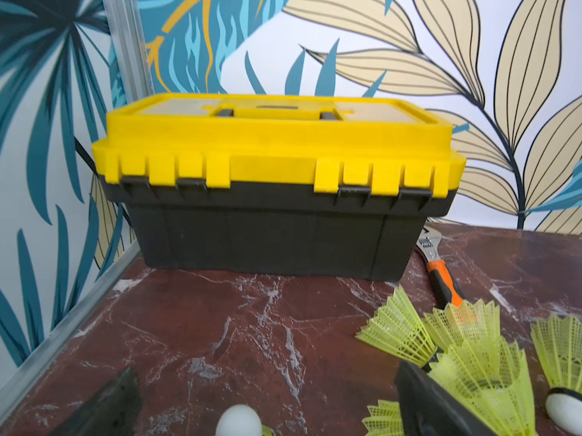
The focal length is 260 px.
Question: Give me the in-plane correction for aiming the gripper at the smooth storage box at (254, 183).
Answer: Left: 1.3 cm / up: 0.8 cm

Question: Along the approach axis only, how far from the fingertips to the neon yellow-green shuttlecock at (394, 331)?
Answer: ~10.3 cm

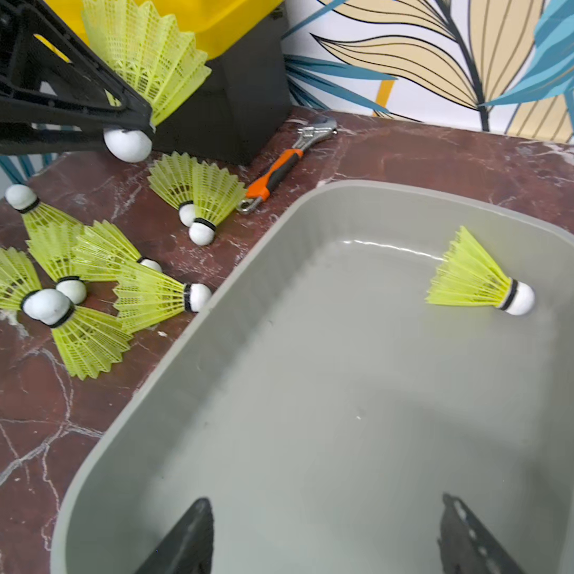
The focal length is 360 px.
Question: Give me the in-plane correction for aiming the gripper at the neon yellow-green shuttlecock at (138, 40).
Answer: Left: 11.2 cm / up: 12.8 cm

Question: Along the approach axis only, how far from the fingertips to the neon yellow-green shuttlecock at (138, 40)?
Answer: ~19.0 cm

